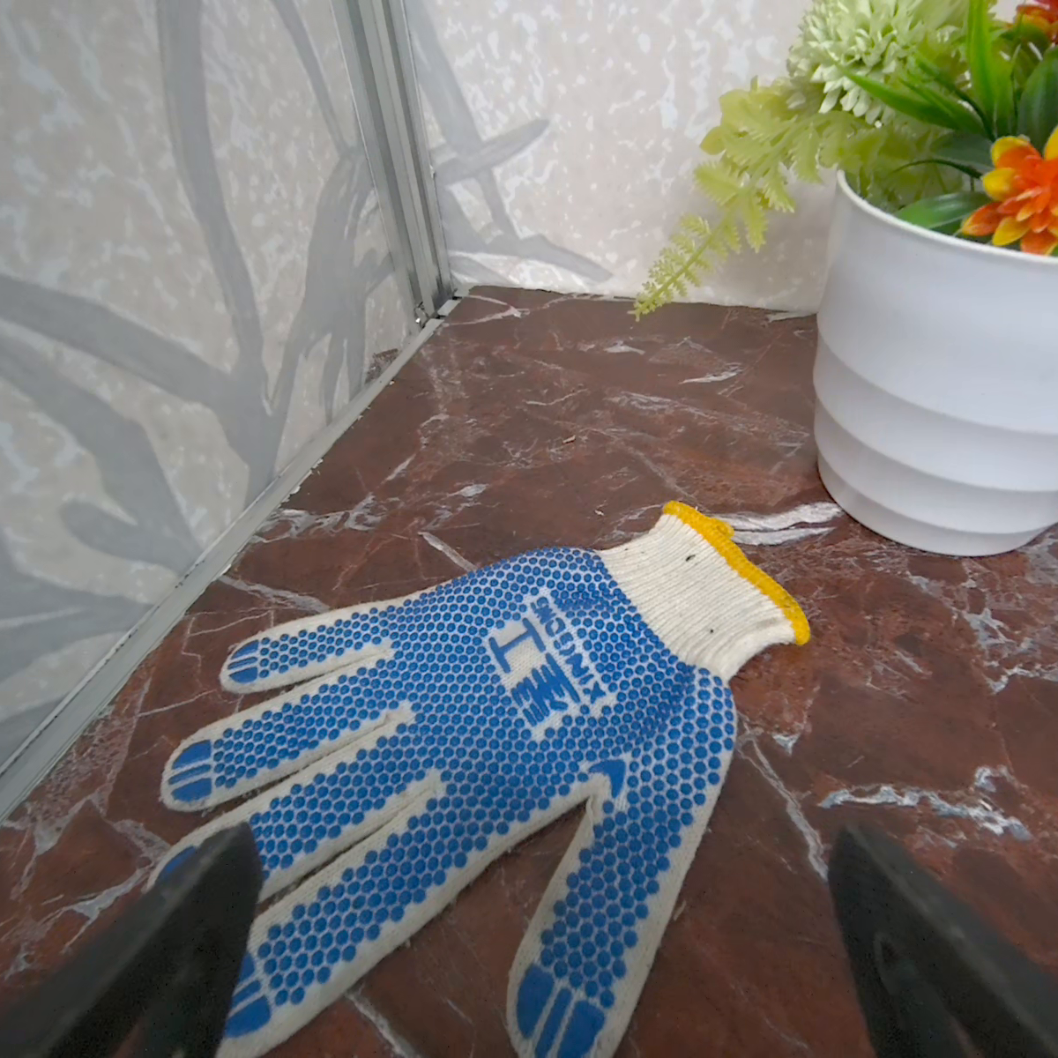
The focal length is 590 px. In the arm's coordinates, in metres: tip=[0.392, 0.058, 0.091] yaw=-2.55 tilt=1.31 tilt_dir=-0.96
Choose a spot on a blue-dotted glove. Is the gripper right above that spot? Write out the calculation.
Blue-dotted glove: at (478, 732)
Spot straight below the gripper: (567, 991)
Offset right in the picture: about -0.028 m
Offset up in the picture: about 0.066 m
Picture right, in the arm's axes = (cos(yaw), sin(yaw)) = (cos(-2.55), sin(-2.55)) = (-0.830, -0.558)
Picture up, in the arm's axes = (-sin(yaw), cos(yaw)) = (0.558, -0.830)
Move = offset right * picture right + offset up * picture up = -0.028 * (-0.830, -0.558) + 0.066 * (0.558, -0.830) = (0.060, -0.039) m
New position = tip + move = (0.392, 0.058) + (0.060, -0.039) = (0.452, 0.019) m
Length of the move = sqrt(0.060^2 + (-0.039)^2) = 0.072 m
Lined up (within 0.02 m)? 0.072 >= 0.02, so no
